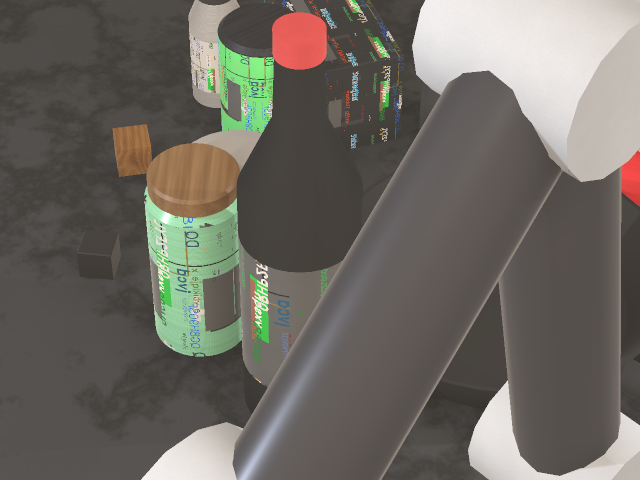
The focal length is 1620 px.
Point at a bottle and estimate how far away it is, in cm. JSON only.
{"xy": [292, 205], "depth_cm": 93.7}
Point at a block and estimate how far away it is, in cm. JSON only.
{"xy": [132, 149], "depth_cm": 124.0}
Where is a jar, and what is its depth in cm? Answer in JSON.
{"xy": [194, 248], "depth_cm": 104.1}
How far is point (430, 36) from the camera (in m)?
0.623
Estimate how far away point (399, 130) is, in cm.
128.6
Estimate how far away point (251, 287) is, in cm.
99.5
